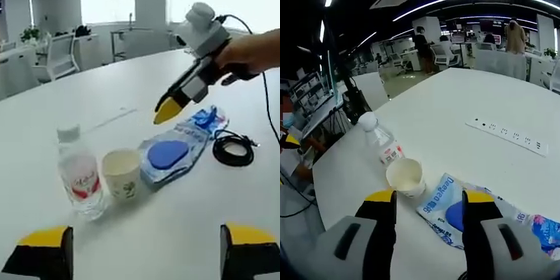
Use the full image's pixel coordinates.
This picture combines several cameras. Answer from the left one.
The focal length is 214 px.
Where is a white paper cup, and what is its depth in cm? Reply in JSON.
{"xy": [121, 174], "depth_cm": 33.8}
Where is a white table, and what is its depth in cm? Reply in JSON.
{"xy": [20, 147], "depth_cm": 53.6}
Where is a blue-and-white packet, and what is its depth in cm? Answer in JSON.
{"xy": [174, 151], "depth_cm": 49.3}
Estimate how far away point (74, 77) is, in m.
1.09
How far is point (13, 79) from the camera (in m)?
1.00
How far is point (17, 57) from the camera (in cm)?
250.5
